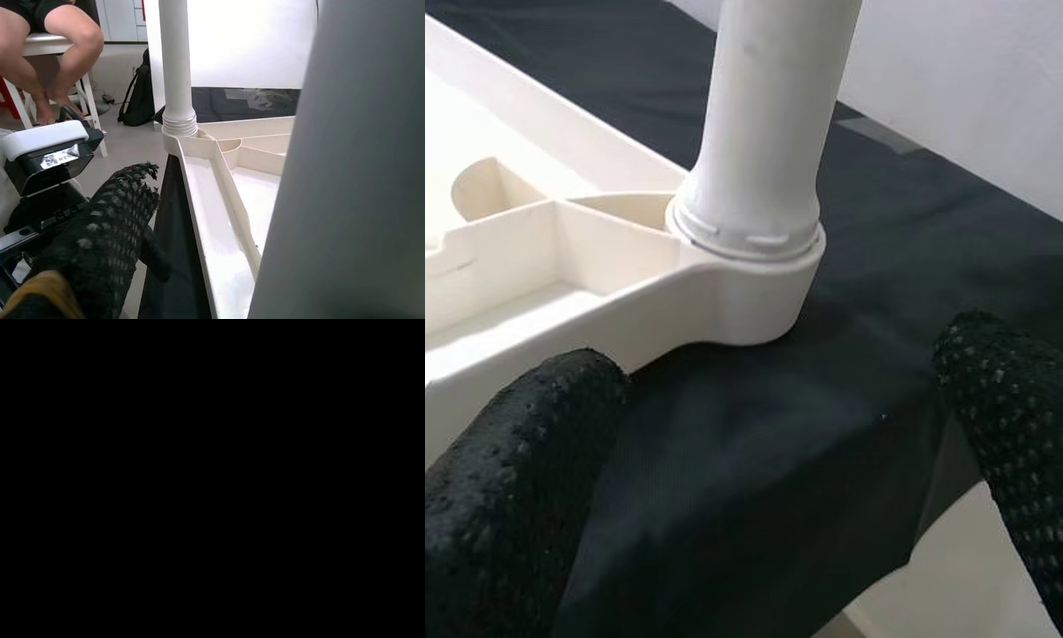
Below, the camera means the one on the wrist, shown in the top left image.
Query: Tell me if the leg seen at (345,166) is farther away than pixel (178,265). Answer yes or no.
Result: No
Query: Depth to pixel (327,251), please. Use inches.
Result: Approx. 2.5 inches
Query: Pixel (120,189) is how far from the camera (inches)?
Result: Approx. 3.2 inches
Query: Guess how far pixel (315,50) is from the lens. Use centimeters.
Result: Approx. 7.1 centimeters
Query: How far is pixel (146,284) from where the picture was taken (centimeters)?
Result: Approx. 20.7 centimeters
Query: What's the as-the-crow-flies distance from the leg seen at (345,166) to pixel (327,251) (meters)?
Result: Approx. 0.024 meters
